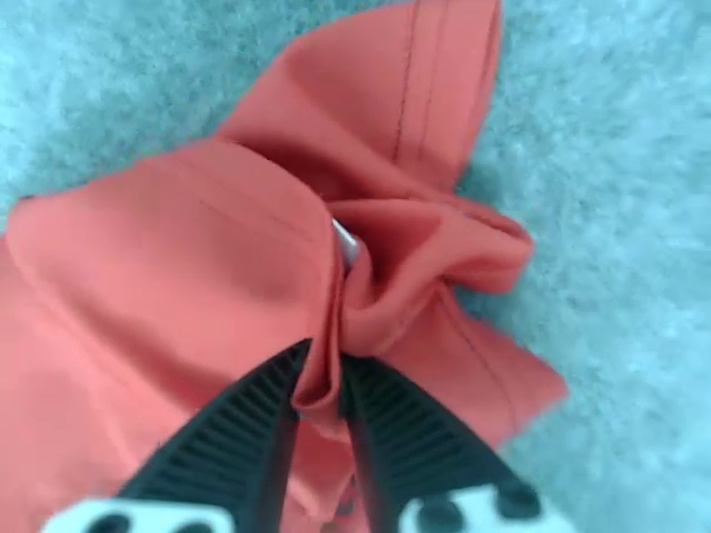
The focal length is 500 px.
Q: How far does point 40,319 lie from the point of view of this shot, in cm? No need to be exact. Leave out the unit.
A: 16
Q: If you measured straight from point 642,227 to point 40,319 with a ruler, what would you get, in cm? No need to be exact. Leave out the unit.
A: 19
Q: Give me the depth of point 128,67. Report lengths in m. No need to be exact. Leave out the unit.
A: 0.14
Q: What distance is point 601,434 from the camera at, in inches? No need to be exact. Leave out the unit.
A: 7
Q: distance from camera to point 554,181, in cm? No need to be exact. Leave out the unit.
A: 15
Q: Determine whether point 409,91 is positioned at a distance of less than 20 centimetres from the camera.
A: Yes.
